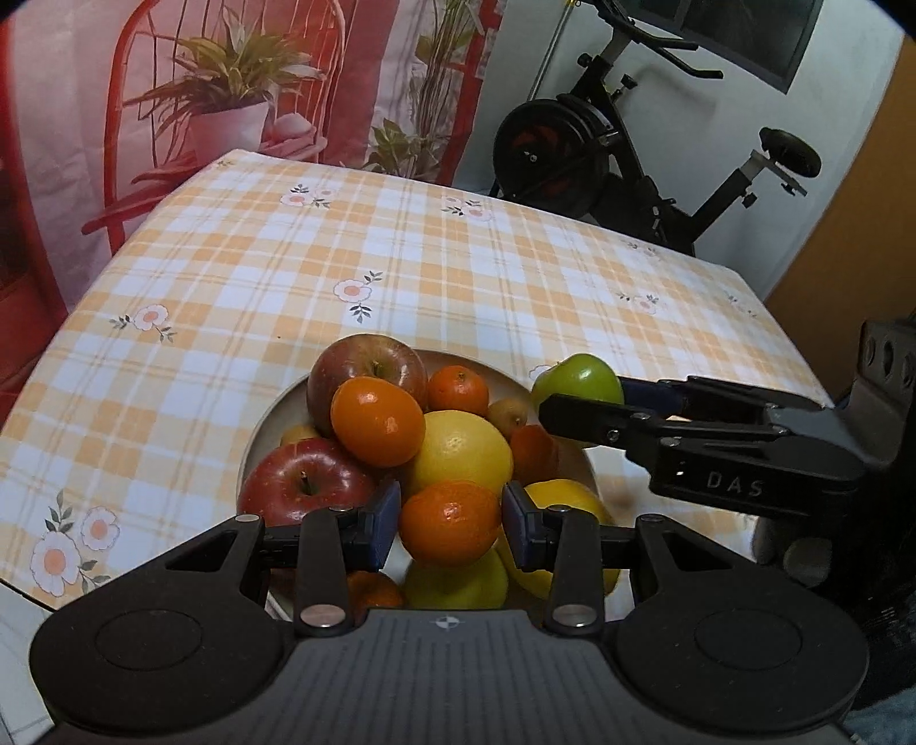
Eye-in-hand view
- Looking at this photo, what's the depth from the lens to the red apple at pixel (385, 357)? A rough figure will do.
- 217mm.
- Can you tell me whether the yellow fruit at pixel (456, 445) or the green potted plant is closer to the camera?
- The yellow fruit.
